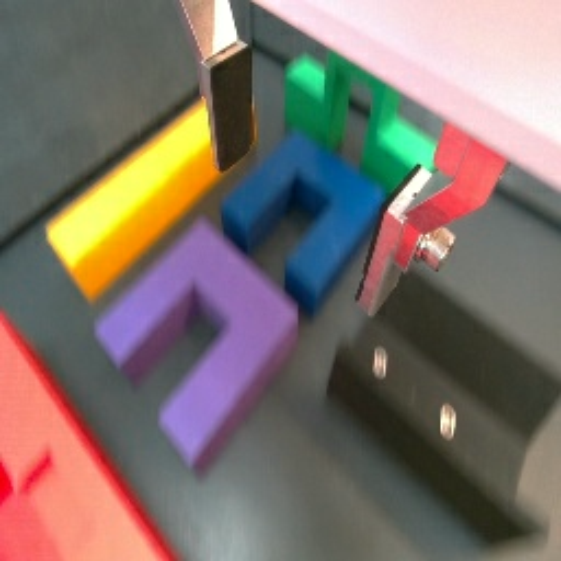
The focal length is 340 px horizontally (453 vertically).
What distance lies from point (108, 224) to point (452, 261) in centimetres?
28.4

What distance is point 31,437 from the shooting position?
17.5cm

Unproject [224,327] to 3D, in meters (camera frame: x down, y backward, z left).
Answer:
(0.025, -0.253, 0.036)

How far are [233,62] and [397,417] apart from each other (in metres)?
0.165

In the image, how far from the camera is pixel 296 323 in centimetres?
24.4

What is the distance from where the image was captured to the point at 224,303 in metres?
0.240

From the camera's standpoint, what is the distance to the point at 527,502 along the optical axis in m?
0.213

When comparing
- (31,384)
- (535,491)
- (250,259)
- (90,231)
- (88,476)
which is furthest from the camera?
(250,259)

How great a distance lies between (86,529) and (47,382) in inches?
2.64

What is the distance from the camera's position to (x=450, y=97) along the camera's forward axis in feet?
0.202

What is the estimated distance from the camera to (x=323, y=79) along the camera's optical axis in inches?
13.19

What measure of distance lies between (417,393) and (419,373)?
12mm

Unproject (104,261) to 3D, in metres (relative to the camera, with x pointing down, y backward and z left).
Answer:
(-0.012, -0.268, 0.134)

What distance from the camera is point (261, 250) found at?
0.300 m

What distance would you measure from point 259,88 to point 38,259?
10.64 inches

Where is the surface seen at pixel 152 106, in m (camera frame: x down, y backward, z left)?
(-0.143, -0.368, 0.131)

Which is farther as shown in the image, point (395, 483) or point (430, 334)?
point (430, 334)

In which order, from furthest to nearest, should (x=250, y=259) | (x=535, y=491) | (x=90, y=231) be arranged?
1. (x=250, y=259)
2. (x=90, y=231)
3. (x=535, y=491)

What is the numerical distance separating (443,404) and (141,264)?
9.77 inches

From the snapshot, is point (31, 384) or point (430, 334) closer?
point (31, 384)

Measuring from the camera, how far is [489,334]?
0.739ft

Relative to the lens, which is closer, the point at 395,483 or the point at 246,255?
the point at 395,483

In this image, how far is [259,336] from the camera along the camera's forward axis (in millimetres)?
229
